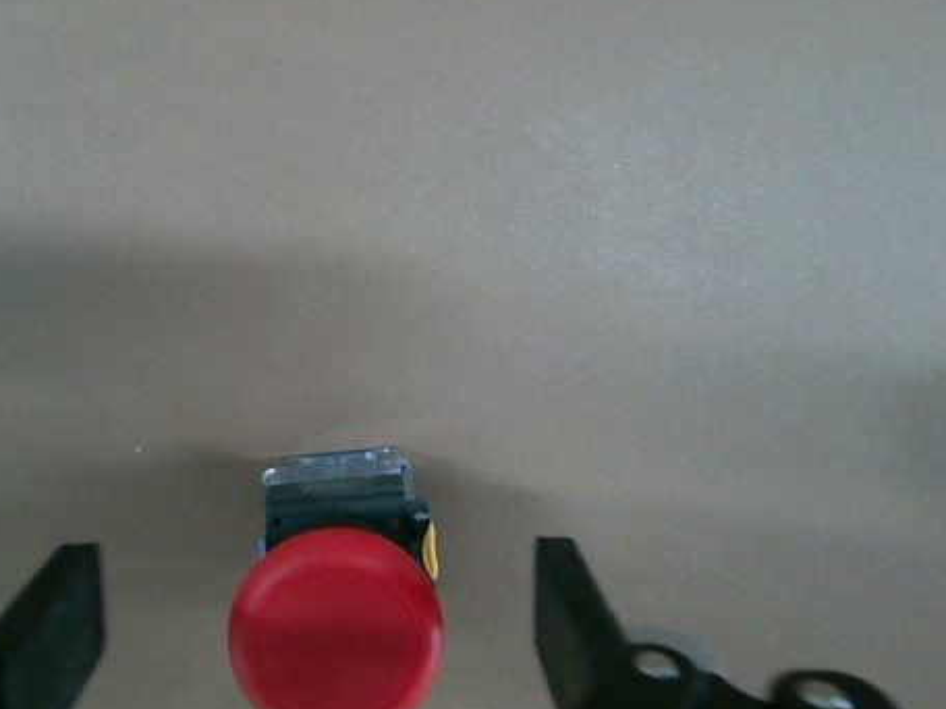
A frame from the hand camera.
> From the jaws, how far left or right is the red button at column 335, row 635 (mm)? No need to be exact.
4 millimetres right
